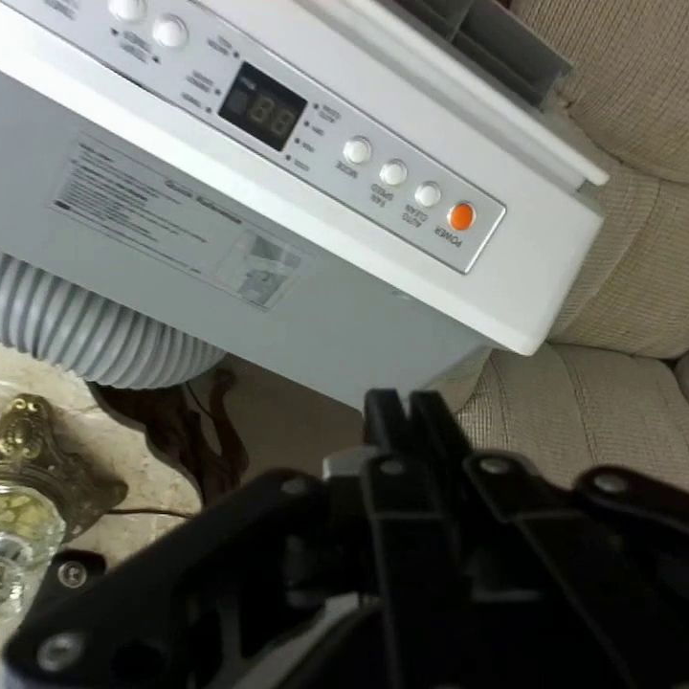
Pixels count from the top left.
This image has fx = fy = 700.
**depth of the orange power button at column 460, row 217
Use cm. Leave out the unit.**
41.6

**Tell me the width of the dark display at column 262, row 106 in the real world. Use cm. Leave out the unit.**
3.9

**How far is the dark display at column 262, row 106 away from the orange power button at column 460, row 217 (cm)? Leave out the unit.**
13.5

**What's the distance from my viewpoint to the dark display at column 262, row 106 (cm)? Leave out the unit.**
36.7

